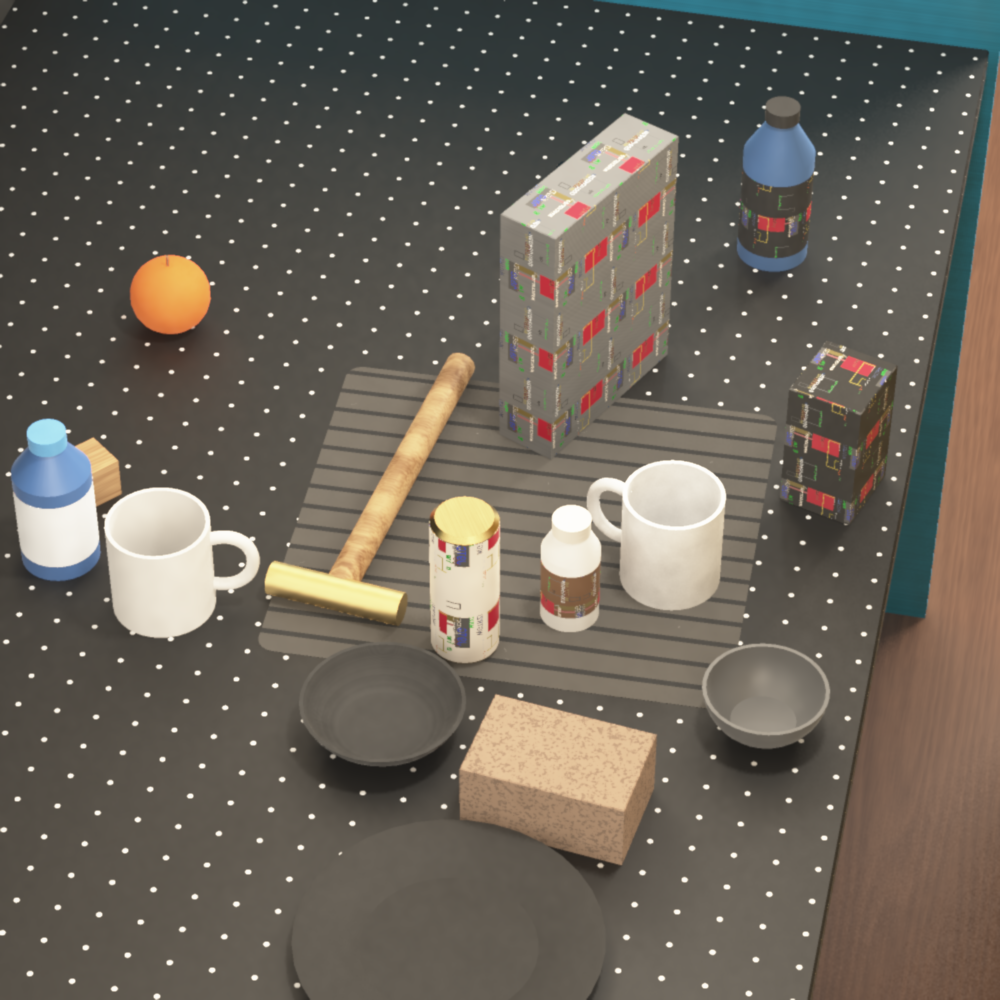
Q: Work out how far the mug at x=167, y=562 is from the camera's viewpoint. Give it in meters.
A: 2.44 m
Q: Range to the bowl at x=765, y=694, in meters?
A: 2.44 m
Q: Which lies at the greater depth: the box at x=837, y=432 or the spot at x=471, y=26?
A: the spot at x=471, y=26
